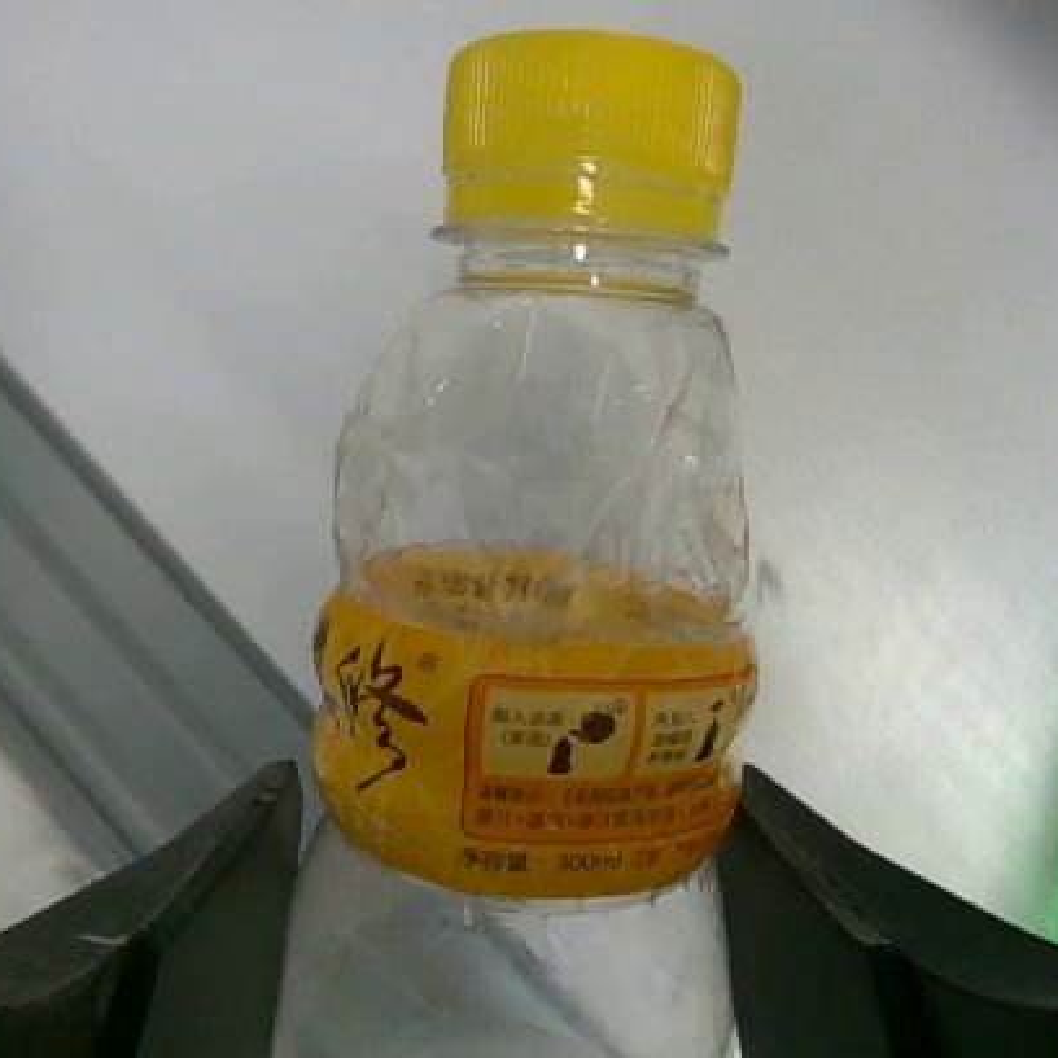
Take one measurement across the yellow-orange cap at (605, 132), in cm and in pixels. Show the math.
Actual span ≈ 3.1 cm
Edges: (447, 124), (735, 139)
Span in pixels = √((735 − 447)² + (139 − 124)²) = 288 px
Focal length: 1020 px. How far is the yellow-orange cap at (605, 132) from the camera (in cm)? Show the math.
Distance from the camera = focal length × actual span ÷ span in pixels = 1020 × 3.1 ÷ 288 = 11.0 cm
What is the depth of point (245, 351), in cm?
28.7
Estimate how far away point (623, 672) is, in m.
0.104
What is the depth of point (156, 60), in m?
0.288
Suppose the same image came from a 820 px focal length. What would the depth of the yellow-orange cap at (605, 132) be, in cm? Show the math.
Distance from the camera = focal length × actual span ÷ span in pixels = 820 × 3.1 ÷ 288 = 8.8 cm
